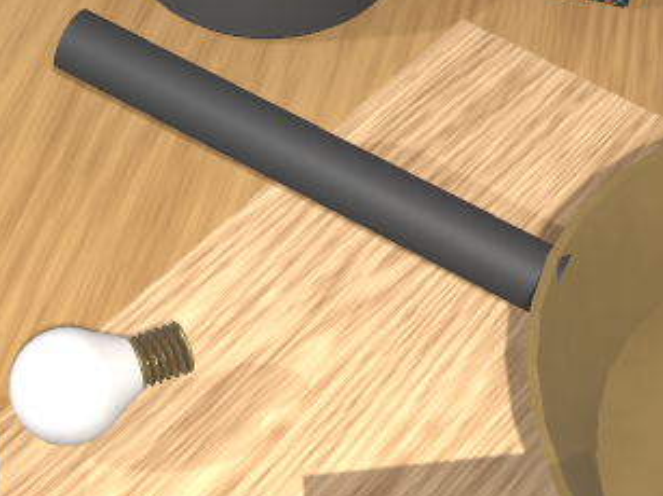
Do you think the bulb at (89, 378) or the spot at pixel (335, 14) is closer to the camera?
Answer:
That's the bulb at (89, 378).
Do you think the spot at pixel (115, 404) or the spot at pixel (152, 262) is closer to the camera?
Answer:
That's the spot at pixel (115, 404).
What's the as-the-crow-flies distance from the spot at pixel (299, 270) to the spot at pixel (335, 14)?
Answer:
It comes to 12.7cm.
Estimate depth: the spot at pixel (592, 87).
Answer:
About 55.8cm from the camera.
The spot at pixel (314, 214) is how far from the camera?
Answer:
The camera is 50.5cm from the spot at pixel (314, 214).
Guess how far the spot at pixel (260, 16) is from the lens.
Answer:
I'd say 55.5cm.
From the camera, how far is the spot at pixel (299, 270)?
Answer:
About 48.8cm from the camera.
